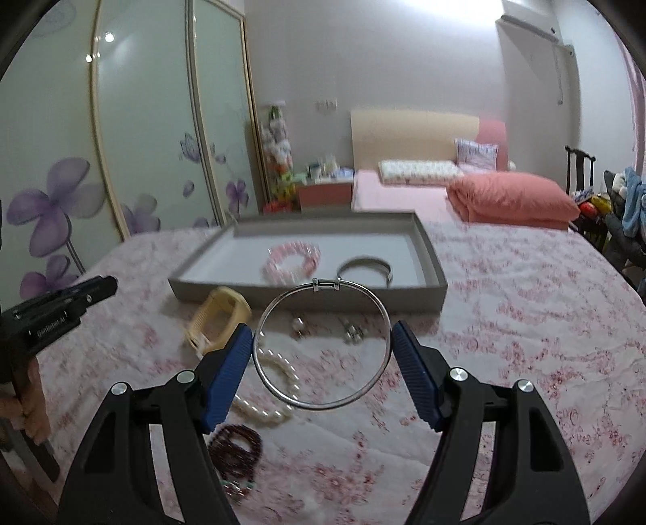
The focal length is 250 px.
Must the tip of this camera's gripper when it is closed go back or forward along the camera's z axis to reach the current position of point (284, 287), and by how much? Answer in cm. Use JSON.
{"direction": "forward", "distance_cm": 11.3}

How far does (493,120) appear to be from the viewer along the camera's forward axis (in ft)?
5.266

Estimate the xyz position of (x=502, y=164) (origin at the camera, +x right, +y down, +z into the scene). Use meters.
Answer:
(1.659, -0.905, 1.718)

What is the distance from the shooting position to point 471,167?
168.3 cm

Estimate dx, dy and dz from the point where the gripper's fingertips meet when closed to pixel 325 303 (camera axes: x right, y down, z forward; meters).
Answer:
(0.002, 0.004, 0.116)

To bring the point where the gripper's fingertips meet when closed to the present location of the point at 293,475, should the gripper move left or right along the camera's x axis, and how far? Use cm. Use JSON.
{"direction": "left", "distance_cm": 2.0}

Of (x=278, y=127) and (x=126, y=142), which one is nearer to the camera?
(x=126, y=142)

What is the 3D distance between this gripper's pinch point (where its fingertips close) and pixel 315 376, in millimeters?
82

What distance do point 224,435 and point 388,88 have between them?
2.344 m

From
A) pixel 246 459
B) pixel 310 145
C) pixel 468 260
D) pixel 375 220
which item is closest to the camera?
pixel 246 459

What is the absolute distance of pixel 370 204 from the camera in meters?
1.391

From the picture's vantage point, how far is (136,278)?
0.358 meters

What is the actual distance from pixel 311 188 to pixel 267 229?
1.613m

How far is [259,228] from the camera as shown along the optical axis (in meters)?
0.436

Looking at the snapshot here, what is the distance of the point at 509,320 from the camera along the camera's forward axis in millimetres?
202

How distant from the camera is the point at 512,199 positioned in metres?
0.878

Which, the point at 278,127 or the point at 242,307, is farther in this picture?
the point at 278,127

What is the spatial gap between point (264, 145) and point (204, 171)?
70.8 centimetres

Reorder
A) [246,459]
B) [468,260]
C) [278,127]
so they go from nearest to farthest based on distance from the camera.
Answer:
1. [246,459]
2. [468,260]
3. [278,127]

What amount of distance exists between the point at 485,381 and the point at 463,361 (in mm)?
28

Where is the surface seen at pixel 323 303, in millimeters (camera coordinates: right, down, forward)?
(1, 41, 246)

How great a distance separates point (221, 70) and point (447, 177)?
189.6cm

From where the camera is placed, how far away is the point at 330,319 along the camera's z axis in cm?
24.5

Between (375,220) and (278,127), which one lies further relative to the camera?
(278,127)

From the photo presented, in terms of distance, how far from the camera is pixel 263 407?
165mm

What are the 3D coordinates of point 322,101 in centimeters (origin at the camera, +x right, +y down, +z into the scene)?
(0.1, -141.0, 186.1)

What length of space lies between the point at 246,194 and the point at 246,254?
5.877ft
